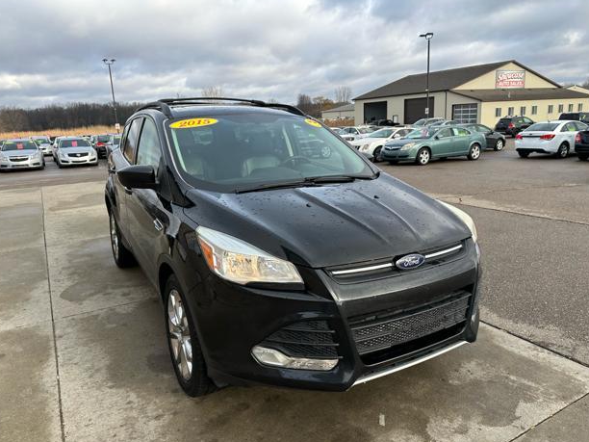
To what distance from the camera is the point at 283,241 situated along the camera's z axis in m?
2.39

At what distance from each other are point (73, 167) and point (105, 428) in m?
24.8

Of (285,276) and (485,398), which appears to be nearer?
(285,276)

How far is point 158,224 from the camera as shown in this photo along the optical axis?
3.19 metres

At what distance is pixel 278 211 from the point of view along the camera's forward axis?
8.80 ft

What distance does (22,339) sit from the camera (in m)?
3.86

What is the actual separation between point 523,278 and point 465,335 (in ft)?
8.42

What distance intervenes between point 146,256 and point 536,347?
307cm

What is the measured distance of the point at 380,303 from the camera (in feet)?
7.54

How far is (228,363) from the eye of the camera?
2.42 m

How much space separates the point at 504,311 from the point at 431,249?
204 centimetres

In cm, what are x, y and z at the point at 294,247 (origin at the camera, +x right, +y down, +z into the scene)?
(0, 14, 234)

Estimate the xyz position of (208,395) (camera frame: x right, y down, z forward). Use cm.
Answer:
(-55, 112, 296)

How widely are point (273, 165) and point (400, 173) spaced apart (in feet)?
44.5

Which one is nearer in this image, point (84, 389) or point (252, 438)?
point (252, 438)

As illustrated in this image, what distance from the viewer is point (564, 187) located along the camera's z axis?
11394 mm

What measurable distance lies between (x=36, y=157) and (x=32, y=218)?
15.8m

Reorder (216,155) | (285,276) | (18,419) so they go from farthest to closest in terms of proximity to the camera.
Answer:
1. (216,155)
2. (18,419)
3. (285,276)

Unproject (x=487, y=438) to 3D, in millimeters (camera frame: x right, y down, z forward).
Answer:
(1059, 1194, 2537)

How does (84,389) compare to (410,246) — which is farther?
(84,389)

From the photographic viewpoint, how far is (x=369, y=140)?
22059mm

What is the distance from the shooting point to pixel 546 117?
55506 millimetres

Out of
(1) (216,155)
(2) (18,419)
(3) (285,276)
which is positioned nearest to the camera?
(3) (285,276)
